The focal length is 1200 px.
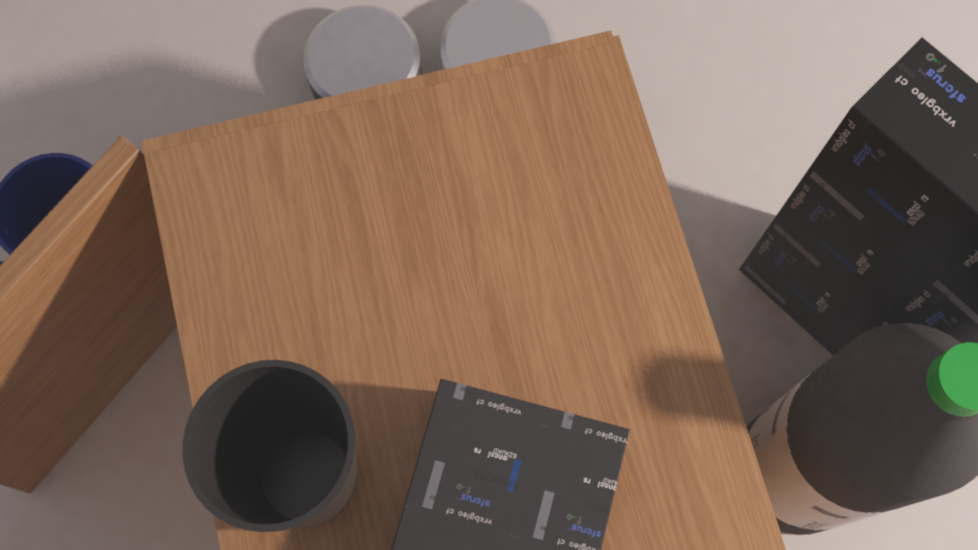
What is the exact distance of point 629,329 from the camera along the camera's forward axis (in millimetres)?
614

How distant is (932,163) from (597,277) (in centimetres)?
17.4

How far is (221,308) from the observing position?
61.7cm

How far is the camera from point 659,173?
2.096ft

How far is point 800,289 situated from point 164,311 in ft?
1.40

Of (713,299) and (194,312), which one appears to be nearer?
(194,312)

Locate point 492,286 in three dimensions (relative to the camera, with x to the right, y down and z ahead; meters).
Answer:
(0.002, 0.006, 0.621)

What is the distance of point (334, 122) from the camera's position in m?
0.65

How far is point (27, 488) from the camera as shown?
80.0 centimetres

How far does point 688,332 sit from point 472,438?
13.0cm

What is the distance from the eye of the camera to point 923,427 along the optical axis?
54.8 centimetres

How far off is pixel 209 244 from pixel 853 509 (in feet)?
1.23

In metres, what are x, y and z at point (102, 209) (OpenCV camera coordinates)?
(-0.210, -0.035, 0.649)

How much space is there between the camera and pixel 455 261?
62.5cm

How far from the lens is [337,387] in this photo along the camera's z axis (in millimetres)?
605

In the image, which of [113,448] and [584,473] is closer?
[584,473]

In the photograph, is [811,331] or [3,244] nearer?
[3,244]
